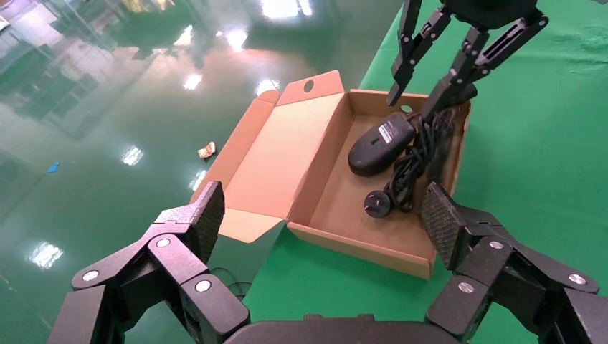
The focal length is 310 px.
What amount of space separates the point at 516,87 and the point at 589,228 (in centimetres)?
22.6

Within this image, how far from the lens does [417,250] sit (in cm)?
37.7

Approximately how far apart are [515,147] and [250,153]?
0.39 metres

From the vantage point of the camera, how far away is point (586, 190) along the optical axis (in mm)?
358

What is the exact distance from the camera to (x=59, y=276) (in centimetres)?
56.7

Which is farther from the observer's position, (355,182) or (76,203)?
(76,203)

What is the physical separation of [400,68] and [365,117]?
6.15 inches

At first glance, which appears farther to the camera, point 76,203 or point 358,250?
point 76,203

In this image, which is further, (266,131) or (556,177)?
(266,131)

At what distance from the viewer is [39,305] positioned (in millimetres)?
546

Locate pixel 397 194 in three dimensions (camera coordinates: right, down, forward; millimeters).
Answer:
(120, 24, 402)

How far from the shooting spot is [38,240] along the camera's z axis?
0.63 meters

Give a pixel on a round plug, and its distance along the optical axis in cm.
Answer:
(378,203), 40.0 cm

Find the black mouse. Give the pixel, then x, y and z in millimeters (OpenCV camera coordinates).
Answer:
(379, 142), at (101, -44, 419)

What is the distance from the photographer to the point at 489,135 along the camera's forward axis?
17.02 inches

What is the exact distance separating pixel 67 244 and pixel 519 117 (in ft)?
2.65

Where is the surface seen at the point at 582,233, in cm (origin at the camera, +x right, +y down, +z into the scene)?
(30.3, 6.4, 33.8)

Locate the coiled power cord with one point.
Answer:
[422, 158]

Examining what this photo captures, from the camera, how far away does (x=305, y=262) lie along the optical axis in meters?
0.41

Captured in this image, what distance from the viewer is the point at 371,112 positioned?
49.6 centimetres
